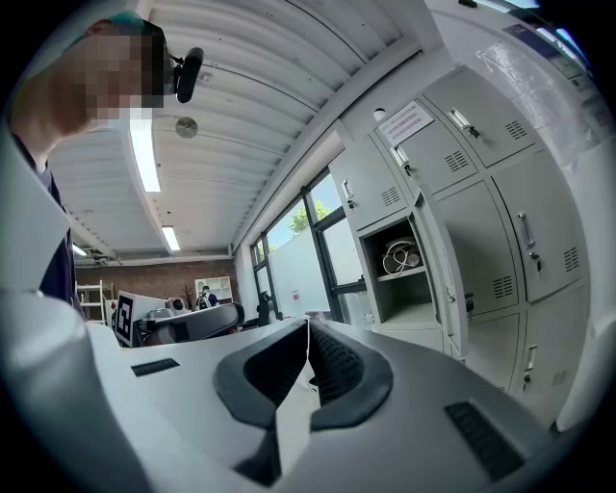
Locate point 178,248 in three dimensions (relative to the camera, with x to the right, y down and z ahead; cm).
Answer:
(-308.1, 3.4, 274.8)

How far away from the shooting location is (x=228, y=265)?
13.596 ft

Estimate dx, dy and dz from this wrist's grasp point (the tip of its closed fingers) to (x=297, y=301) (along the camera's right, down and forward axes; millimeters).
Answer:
(-124, 561, 1474)

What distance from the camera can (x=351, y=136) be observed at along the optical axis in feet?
3.73

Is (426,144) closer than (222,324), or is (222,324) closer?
(222,324)

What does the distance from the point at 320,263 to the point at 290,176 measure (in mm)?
1239

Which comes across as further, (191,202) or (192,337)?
(191,202)

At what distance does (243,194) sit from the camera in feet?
7.56

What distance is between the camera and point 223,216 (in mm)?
2753

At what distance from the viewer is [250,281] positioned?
11.875 feet

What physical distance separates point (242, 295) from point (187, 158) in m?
3.56

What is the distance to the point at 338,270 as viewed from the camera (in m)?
1.73

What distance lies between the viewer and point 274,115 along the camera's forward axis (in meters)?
1.19

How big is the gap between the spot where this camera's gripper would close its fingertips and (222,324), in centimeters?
9.6

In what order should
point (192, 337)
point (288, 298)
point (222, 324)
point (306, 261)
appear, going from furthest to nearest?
point (306, 261) > point (288, 298) > point (222, 324) > point (192, 337)

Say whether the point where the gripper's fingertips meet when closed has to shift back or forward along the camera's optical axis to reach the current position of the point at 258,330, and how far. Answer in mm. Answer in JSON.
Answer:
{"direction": "back", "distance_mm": 22}

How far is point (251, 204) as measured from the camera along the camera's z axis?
8.734 feet

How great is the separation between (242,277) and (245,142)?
3332 millimetres

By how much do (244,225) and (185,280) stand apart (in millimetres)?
2456

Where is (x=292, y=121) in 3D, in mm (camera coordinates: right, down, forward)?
(-193, -1397, 1317)

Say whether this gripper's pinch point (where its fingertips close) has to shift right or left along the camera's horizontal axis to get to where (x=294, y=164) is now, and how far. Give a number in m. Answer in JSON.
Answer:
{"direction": "left", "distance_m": 0.192}

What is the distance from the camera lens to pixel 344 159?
2.274 feet

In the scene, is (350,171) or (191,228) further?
(191,228)

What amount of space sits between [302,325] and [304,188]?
216.8 cm

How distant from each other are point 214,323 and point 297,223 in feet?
7.39

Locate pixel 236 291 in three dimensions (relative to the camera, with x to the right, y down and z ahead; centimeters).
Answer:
(-220.7, 132.3, 402.7)

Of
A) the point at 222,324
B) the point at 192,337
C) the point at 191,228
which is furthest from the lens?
the point at 191,228
